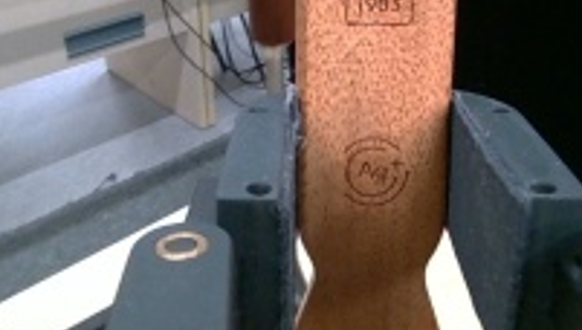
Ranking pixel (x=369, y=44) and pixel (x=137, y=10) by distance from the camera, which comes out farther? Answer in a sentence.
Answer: As for pixel (x=369, y=44) and pixel (x=137, y=10), the farther away is pixel (x=137, y=10).
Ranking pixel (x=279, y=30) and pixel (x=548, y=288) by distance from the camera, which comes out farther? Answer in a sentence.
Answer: As for pixel (x=279, y=30) and pixel (x=548, y=288), the farther away is pixel (x=279, y=30).
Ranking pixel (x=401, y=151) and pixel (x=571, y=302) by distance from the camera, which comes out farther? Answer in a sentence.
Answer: As for pixel (x=401, y=151) and pixel (x=571, y=302), the farther away is pixel (x=401, y=151).
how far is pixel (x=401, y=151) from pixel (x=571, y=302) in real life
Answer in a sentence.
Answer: The direct distance between pixel (x=571, y=302) and pixel (x=401, y=151) works out to 0.035 meters.
